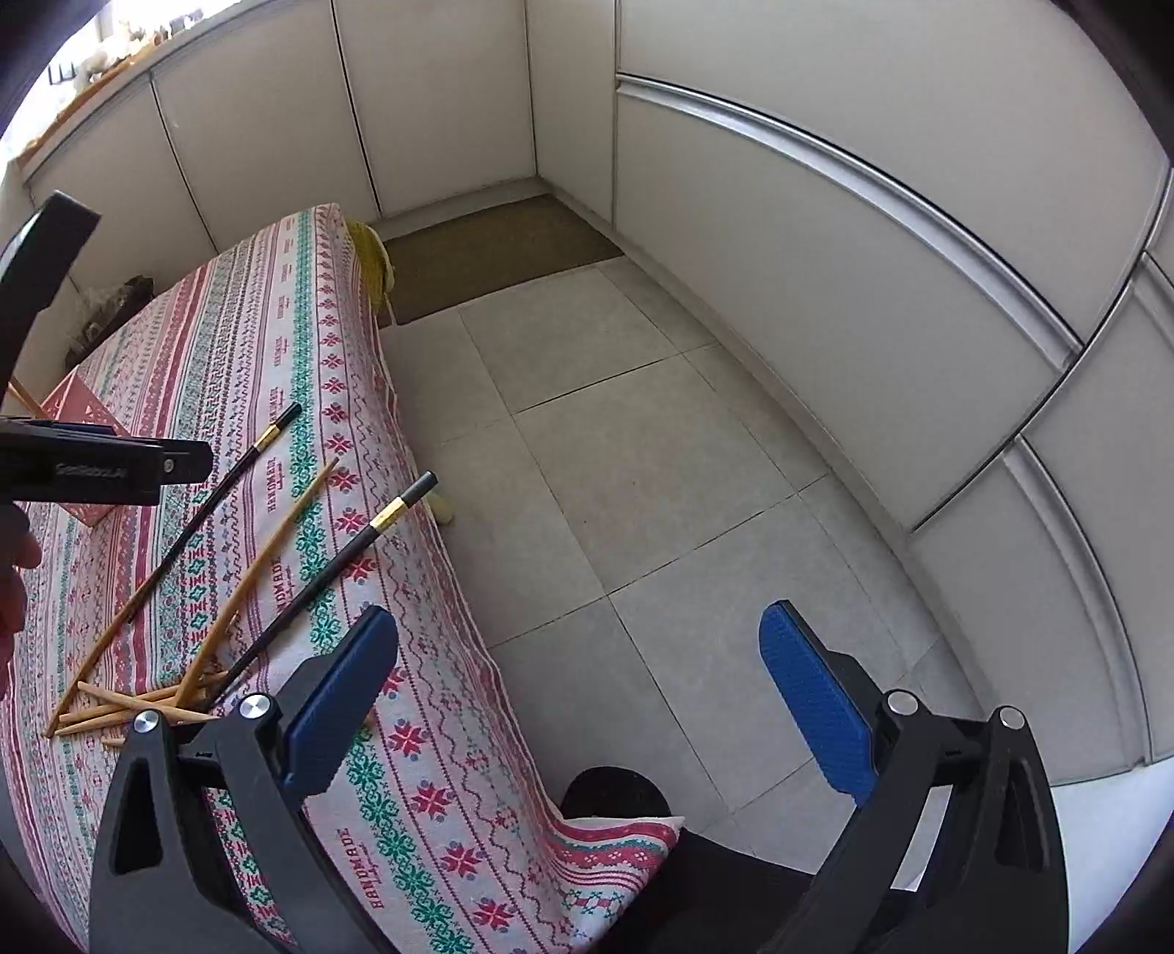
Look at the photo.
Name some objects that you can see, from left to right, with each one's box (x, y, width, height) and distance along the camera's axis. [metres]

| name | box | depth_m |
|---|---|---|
| wooden chopstick | [175, 457, 164, 251] | 0.194 |
| yellow cloth | [346, 219, 48, 88] | 0.578 |
| brown floor mat | [386, 195, 236, 129] | 0.867 |

